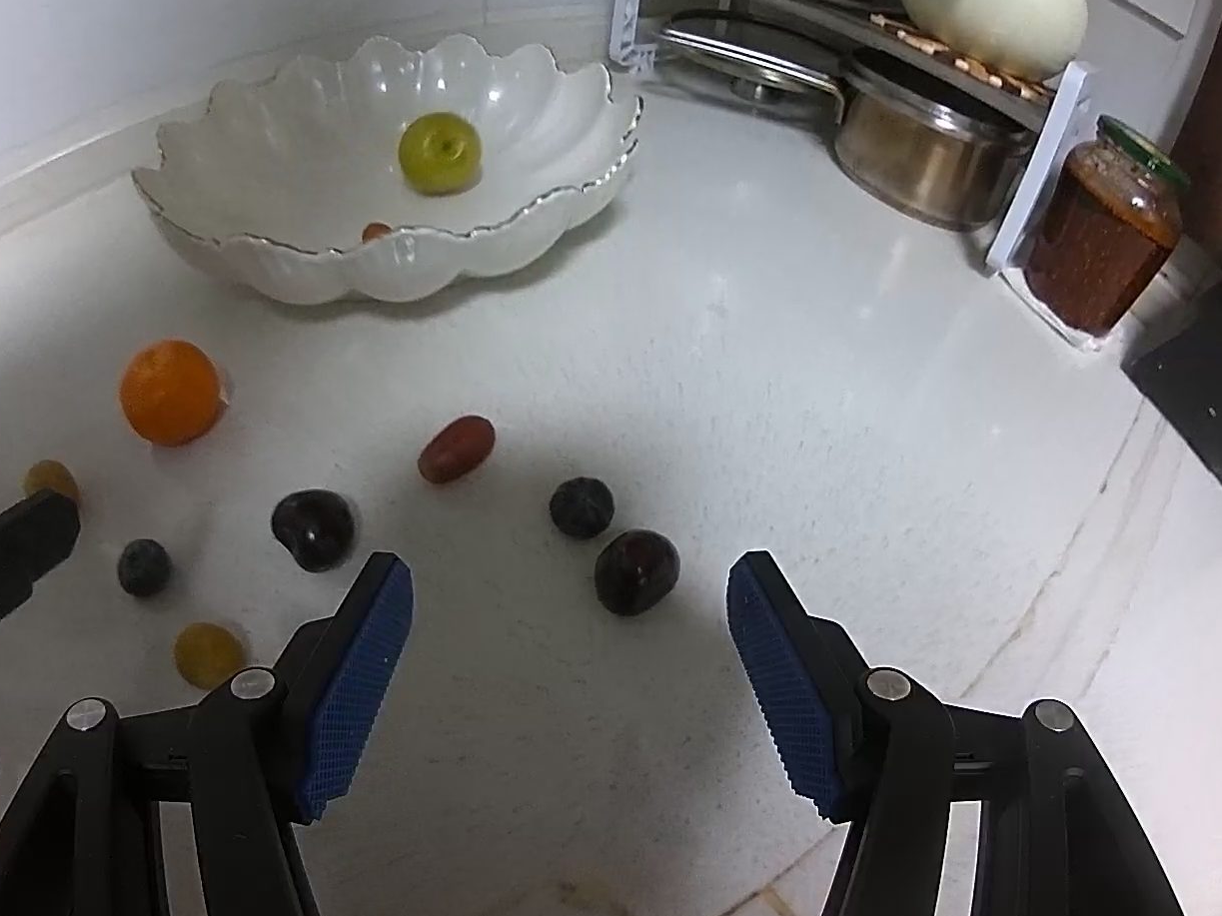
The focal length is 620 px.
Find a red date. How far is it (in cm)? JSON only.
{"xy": [457, 449], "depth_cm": 22.0}
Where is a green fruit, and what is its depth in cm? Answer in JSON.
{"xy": [442, 154], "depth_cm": 33.6}
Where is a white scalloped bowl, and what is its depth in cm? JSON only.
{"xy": [552, 109], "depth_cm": 37.6}
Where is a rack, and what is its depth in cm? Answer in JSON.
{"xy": [858, 19], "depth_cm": 35.4}
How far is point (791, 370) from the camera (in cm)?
27.9
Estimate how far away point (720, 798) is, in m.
0.15
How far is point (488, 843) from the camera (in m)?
0.14
